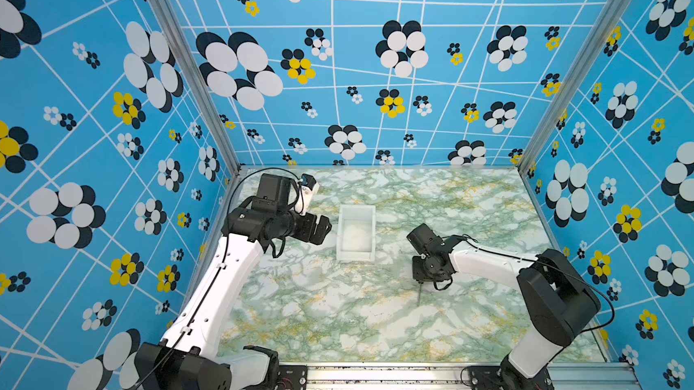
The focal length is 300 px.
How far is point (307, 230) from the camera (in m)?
0.68
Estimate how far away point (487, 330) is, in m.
0.83
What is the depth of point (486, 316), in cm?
85.6
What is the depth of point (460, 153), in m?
1.22
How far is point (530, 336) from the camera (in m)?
0.56
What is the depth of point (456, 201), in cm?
111.9
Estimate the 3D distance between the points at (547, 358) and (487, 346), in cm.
26.8
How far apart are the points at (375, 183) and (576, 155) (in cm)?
68.0
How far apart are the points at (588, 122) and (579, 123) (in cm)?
3.2
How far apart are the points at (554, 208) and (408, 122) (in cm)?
60.3
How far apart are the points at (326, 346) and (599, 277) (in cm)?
80.1
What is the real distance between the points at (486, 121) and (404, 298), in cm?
69.8
